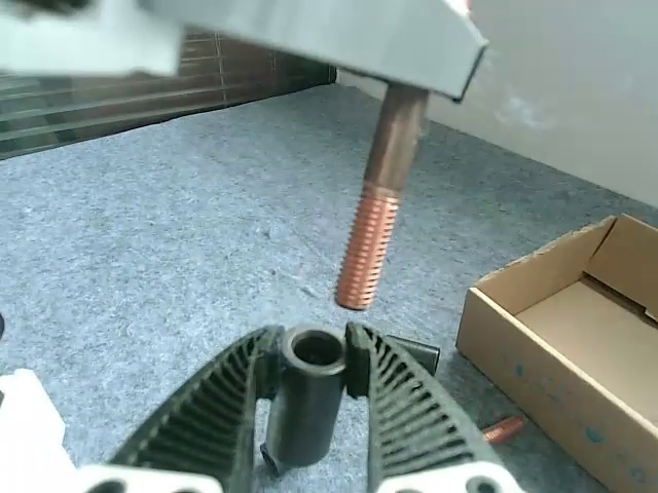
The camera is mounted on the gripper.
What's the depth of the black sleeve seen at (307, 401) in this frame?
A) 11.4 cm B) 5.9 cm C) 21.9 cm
A) 11.4 cm
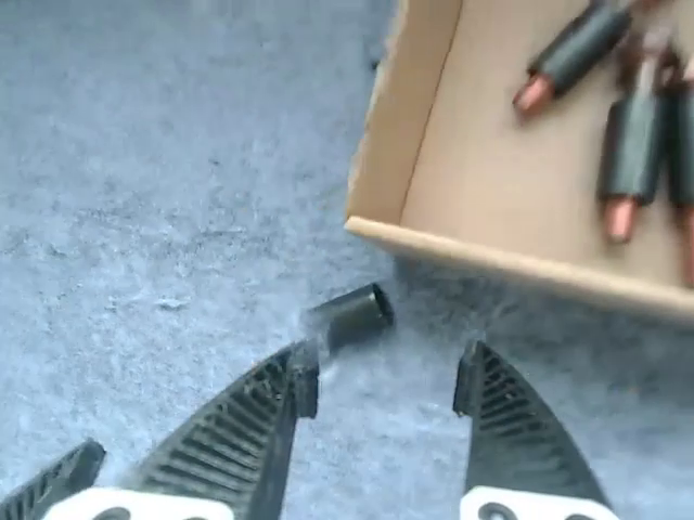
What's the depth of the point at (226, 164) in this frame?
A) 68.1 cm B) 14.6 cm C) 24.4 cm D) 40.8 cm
C) 24.4 cm
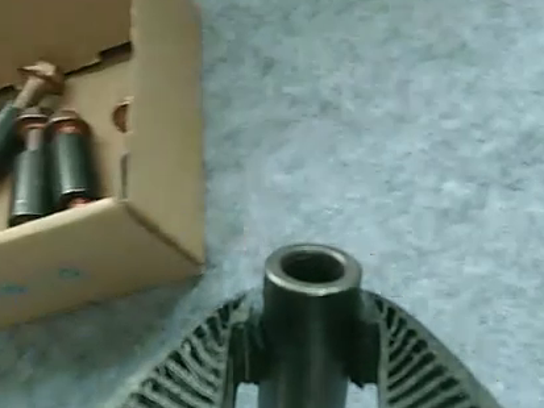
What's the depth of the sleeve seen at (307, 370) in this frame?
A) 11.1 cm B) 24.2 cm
A) 11.1 cm
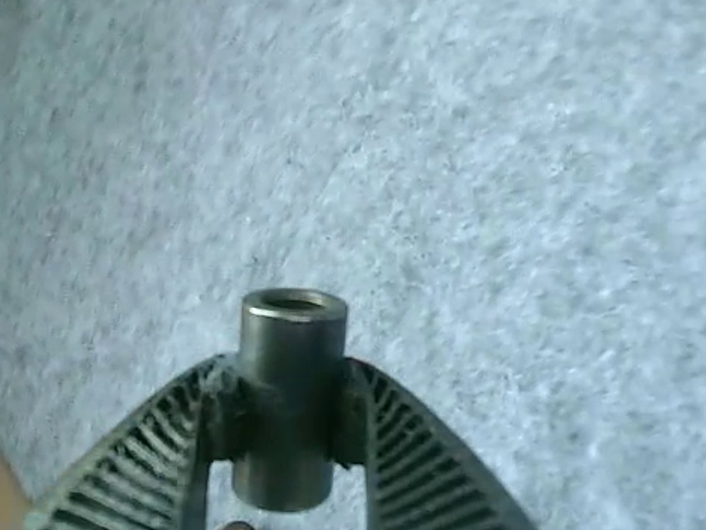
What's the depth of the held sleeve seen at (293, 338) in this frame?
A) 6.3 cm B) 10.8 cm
B) 10.8 cm
